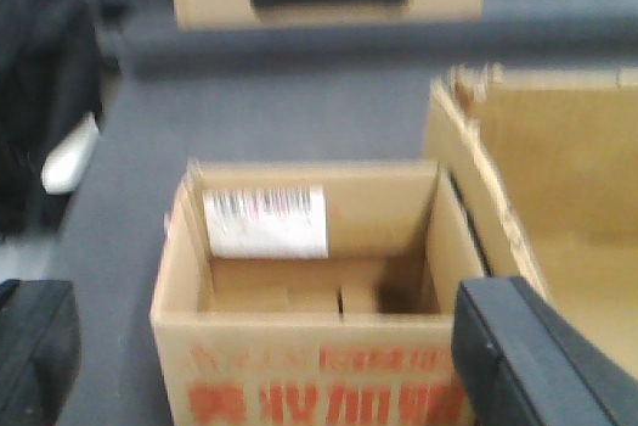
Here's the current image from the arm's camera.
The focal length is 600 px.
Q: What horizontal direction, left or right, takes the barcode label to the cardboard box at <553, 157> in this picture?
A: right
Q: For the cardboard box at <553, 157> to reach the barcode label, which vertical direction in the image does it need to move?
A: down
